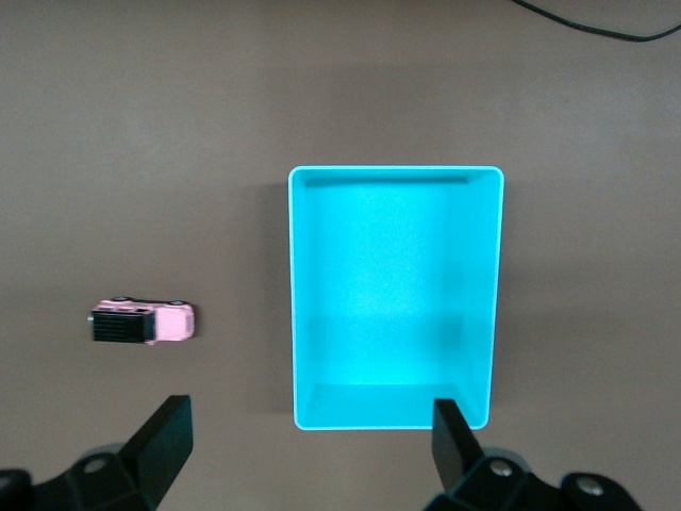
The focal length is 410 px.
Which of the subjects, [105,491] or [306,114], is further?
[306,114]

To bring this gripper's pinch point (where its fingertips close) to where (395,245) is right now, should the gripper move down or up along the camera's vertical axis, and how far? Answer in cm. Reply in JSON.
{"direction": "up", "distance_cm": 7.6}

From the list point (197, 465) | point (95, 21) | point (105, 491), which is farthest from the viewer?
point (197, 465)

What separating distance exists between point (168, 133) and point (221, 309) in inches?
9.81

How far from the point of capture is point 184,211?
562 mm

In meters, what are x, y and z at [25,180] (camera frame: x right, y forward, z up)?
(-0.433, 0.555, 0.105)

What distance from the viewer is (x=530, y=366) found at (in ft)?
1.955

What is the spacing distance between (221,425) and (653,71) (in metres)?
0.771

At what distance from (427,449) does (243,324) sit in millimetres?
333

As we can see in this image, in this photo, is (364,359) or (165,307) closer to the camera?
(165,307)

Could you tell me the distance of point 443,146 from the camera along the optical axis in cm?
54.8

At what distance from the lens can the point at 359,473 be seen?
2.043 feet

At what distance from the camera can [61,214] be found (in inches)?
22.16

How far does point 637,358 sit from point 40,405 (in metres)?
0.882

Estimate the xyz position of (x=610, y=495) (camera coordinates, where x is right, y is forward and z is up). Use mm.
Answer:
(60, 92, -54)

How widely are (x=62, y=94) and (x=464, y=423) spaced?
2.090ft

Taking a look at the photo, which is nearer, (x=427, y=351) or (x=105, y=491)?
(x=105, y=491)

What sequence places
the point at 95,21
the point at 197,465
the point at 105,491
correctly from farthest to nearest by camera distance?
the point at 197,465 > the point at 95,21 > the point at 105,491

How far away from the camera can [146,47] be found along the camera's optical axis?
0.529m

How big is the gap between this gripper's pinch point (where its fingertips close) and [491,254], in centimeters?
37.5

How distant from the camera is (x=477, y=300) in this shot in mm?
525

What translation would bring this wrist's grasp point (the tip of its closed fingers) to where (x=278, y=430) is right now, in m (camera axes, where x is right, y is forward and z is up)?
(-0.086, 0.449, -0.199)

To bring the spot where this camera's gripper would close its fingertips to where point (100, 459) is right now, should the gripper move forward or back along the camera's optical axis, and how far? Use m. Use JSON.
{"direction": "back", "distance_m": 0.055}

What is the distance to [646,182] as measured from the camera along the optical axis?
55.6cm

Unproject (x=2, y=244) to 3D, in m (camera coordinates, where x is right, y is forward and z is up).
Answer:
(-0.475, 0.569, 0.018)

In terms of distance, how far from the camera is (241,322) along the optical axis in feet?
1.926

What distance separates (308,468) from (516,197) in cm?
50.0
